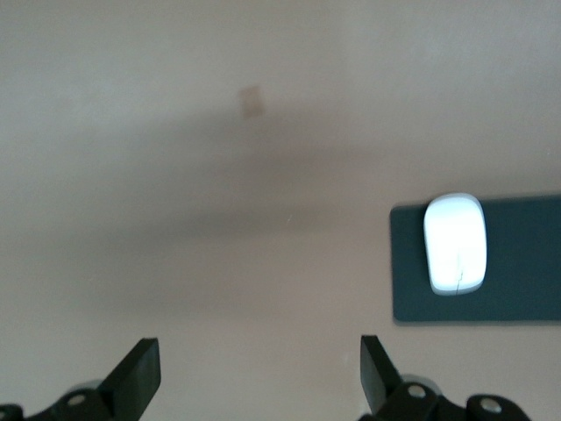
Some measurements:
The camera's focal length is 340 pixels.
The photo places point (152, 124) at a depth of 15.1 inches.
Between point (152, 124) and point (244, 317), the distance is 10.9 inches.
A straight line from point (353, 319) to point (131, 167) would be 13.3 inches long.
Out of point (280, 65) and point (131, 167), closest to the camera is point (280, 65).
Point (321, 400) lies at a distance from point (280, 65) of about 18.1 inches.
